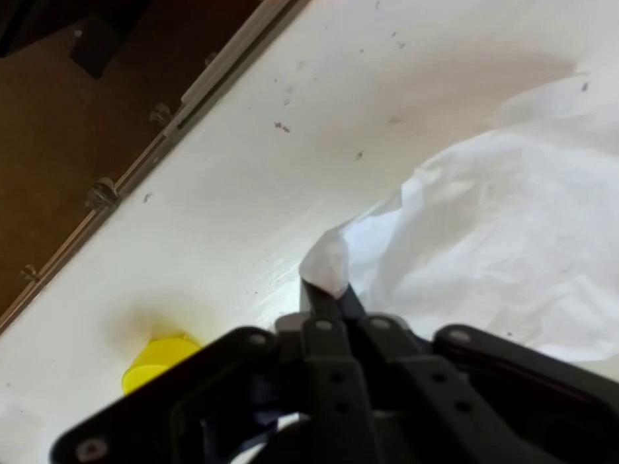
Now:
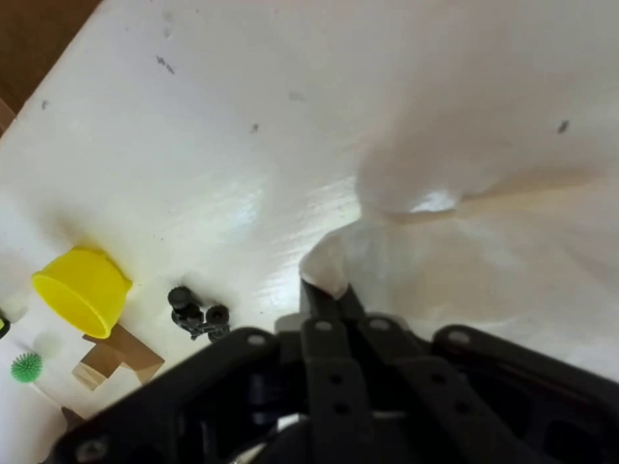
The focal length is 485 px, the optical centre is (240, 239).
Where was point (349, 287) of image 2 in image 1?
on the gripper
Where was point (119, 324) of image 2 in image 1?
hidden
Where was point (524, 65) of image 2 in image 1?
[554, 56]
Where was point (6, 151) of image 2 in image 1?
[86, 261]
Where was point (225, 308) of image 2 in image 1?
hidden
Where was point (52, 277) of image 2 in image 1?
[152, 366]
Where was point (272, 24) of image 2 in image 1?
[376, 74]
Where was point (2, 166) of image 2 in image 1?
[75, 280]
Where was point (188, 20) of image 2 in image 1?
[306, 87]
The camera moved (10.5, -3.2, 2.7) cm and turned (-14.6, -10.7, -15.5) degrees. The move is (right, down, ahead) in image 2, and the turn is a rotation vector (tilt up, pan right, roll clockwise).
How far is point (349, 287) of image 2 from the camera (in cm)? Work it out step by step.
In image 1: it moves with the camera, so can't triangulate
Estimated depth ≈ 15.4 cm
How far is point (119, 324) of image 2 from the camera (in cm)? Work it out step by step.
In image 1: hidden, so can't triangulate
Estimated depth ≈ 39.5 cm
